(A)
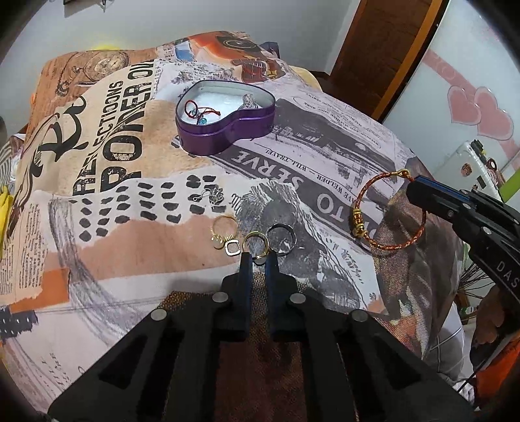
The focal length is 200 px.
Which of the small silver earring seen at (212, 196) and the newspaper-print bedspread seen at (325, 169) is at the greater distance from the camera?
The newspaper-print bedspread.

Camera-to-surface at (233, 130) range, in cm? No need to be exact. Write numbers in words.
Seventeen centimetres.

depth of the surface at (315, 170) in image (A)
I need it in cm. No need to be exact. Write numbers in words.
Seventeen centimetres.

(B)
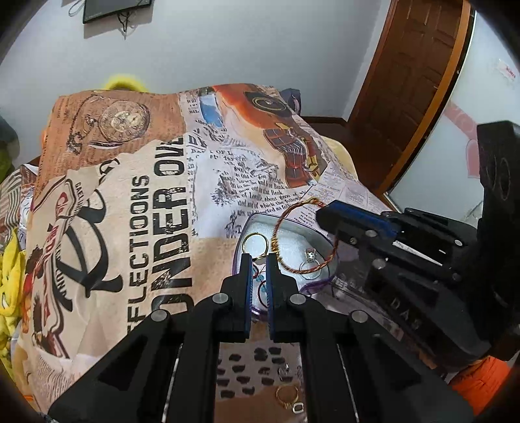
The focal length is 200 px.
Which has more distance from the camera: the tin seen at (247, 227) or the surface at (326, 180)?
The surface at (326, 180).

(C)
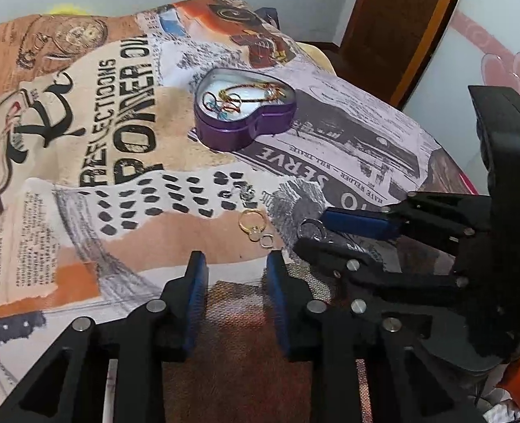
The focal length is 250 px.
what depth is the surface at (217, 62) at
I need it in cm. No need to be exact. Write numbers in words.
Twenty-eight centimetres.

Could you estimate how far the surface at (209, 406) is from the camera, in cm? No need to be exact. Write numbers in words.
Nine centimetres.

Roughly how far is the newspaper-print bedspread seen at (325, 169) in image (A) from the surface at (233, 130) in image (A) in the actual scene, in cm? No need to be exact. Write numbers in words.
Nine centimetres.

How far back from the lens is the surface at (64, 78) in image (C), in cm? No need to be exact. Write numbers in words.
Twenty centimetres.

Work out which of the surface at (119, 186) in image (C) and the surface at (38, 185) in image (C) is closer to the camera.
The surface at (38, 185) in image (C).

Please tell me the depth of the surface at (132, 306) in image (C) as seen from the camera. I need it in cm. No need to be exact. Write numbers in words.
Ten centimetres.

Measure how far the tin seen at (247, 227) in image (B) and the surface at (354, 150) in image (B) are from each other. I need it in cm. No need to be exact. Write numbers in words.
One hundred eighty-four centimetres.

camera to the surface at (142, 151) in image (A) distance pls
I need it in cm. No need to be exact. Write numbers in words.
Sixteen centimetres.

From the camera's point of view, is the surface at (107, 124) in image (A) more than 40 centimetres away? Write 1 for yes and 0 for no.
0

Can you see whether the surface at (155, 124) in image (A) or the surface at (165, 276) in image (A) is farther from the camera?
The surface at (155, 124) in image (A).

